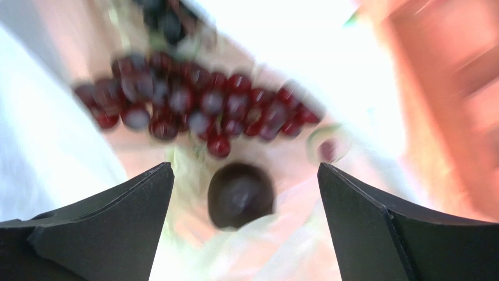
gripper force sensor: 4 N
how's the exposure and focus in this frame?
Overexposed and blurry
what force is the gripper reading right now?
4 N
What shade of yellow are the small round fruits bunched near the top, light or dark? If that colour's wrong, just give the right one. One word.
Red
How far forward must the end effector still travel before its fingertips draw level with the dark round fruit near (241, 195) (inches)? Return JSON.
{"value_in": 0.8}
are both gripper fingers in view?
Yes, both at the bottom
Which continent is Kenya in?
Kenya is in Africa.
